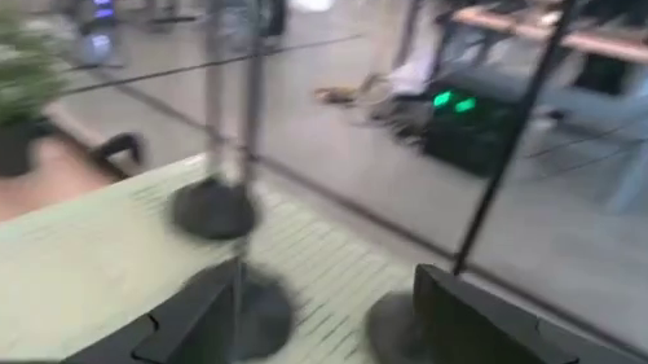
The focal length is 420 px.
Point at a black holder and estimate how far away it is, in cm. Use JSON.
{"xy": [215, 213], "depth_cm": 28.2}
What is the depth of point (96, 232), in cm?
27.4
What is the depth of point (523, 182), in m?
2.369
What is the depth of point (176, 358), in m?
0.064
